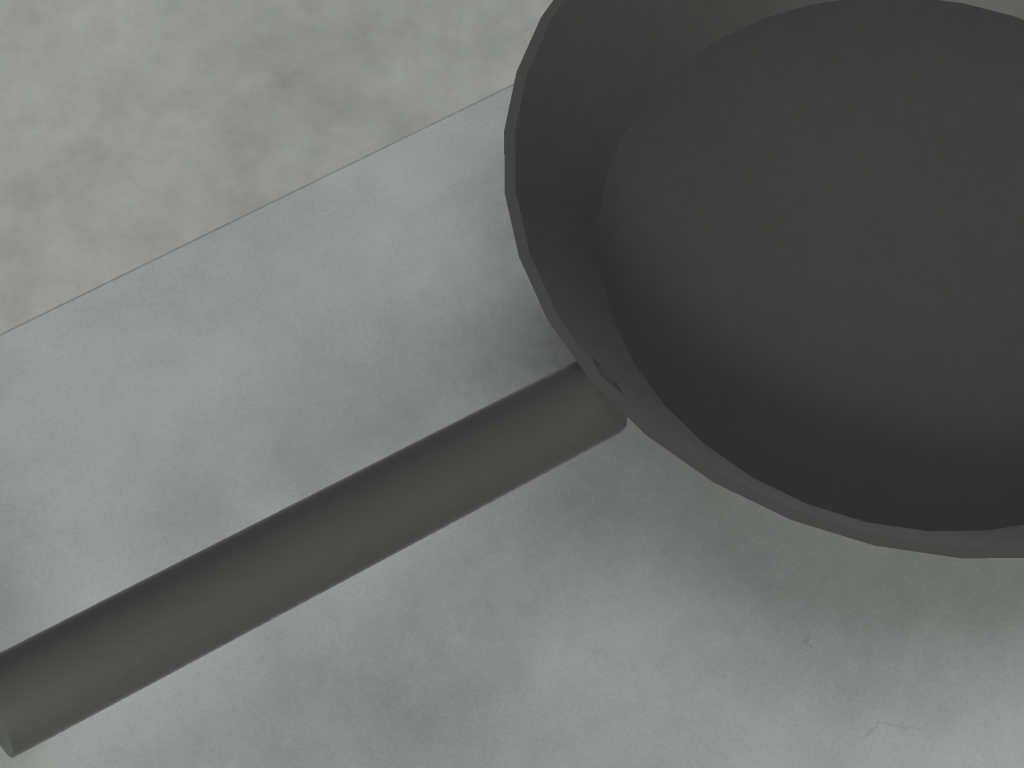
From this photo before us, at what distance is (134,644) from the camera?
0.426 m

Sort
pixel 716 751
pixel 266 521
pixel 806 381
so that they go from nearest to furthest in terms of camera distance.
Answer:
pixel 266 521, pixel 716 751, pixel 806 381

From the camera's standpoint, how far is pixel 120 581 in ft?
1.667

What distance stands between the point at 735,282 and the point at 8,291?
3.430 feet

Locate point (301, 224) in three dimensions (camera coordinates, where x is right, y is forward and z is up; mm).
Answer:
(-62, 565, 47)

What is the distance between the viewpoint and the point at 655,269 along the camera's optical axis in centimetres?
55.1

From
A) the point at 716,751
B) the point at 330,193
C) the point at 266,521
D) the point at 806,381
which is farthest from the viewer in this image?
the point at 330,193

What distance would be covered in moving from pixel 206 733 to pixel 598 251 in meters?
0.177

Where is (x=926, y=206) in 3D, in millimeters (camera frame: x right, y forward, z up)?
(121, 562, 52)

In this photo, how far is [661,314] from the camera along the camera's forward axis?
54.4 cm

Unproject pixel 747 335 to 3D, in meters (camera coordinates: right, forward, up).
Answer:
(0.066, 0.540, 0.014)

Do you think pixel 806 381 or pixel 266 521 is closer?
pixel 266 521

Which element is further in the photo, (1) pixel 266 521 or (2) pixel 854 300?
(2) pixel 854 300

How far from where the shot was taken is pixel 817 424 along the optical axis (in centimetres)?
52.6

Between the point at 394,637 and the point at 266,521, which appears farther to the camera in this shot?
the point at 394,637

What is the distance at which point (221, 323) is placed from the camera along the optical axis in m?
0.548

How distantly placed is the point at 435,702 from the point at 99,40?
1.228 metres

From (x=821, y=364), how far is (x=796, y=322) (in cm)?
1.5

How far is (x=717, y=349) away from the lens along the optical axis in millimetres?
538

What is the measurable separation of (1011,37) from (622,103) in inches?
4.93

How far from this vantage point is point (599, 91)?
0.565 meters

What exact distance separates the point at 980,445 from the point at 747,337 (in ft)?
0.231

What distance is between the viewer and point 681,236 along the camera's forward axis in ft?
1.828
